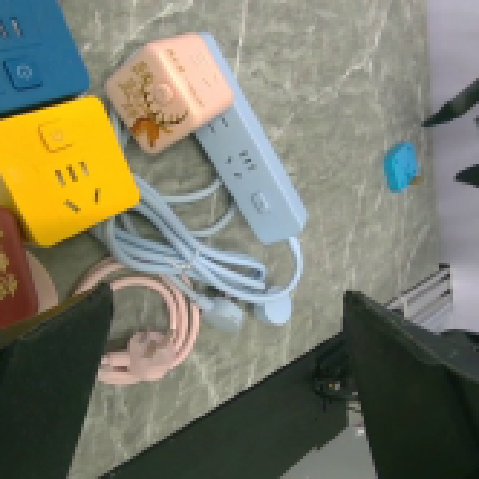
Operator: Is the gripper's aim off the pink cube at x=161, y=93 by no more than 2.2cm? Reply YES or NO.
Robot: NO
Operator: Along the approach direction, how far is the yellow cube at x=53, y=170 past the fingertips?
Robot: Ignoring sideways offset, the yellow cube at x=53, y=170 is ahead of the fingertips along the approach axis by 6.6cm.
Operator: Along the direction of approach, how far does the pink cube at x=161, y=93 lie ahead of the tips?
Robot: Moving straight along its axis, the tool tip reaches the level of the pink cube at x=161, y=93 after 14.9cm.
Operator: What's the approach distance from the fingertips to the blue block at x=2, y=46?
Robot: Along the tool axis, the blue block at x=2, y=46 sits beyond the tool tip by 9.3cm.
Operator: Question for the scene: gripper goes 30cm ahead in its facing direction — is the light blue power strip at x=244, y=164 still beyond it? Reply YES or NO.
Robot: NO
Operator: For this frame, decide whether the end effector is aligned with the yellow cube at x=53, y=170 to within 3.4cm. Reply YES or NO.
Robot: NO
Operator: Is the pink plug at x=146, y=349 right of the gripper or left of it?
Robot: In this image, the pink plug at x=146, y=349 sits on the gripper's left.
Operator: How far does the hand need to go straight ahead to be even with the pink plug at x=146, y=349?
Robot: In the gripper's forward direction, the gap from the tips to the pink plug at x=146, y=349 measures 4.8cm.
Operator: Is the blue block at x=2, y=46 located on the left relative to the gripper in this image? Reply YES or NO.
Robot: YES
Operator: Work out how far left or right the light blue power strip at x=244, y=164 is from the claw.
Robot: The lateral offset of the light blue power strip at x=244, y=164 from the gripper fingertips is 0.5cm to the right.
